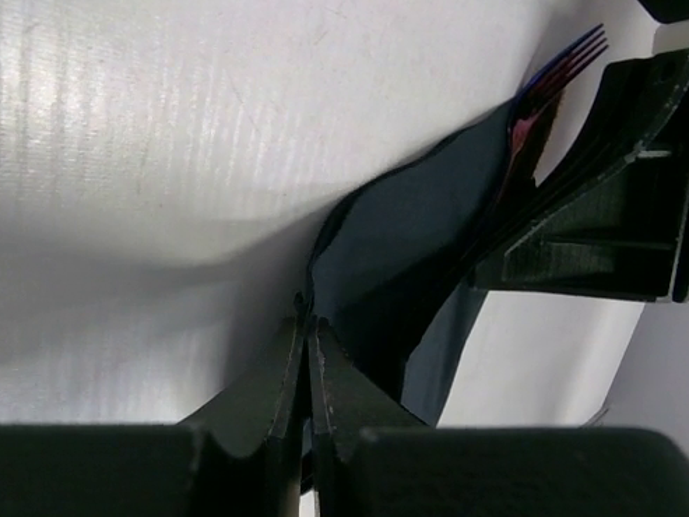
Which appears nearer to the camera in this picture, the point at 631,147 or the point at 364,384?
the point at 364,384

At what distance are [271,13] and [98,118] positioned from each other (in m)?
0.051

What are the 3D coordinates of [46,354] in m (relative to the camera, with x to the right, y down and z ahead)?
(-0.068, 0.022, 0.120)

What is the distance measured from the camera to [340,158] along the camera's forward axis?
0.171 m

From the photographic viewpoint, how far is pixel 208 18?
0.122m

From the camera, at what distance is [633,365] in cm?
80.1

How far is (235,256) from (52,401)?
5.8 cm

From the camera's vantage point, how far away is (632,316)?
2.335 feet

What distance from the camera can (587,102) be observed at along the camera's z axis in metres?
0.311

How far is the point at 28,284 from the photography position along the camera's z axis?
0.366 ft

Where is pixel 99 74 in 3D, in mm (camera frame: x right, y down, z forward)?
(-50, -37, 108)

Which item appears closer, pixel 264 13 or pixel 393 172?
pixel 264 13

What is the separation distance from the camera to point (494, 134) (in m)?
0.240

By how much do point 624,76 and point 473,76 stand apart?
86 millimetres

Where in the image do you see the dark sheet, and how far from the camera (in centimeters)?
(421, 221), 21.6 centimeters

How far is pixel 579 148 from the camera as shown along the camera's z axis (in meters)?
0.256

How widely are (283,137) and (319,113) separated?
15 millimetres

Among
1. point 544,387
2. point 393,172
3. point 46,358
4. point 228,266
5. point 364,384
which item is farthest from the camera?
point 544,387
